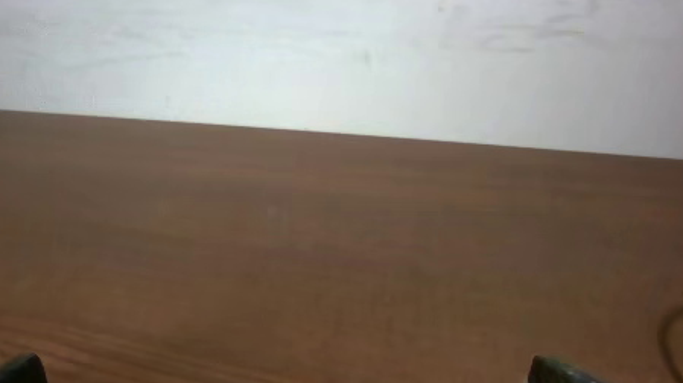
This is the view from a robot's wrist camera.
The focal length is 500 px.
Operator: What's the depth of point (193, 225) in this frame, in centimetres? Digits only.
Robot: 45.3
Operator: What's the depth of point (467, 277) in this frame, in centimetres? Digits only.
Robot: 40.3
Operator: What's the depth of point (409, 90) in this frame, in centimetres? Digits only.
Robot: 60.8
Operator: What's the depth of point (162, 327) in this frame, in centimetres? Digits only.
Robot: 33.9
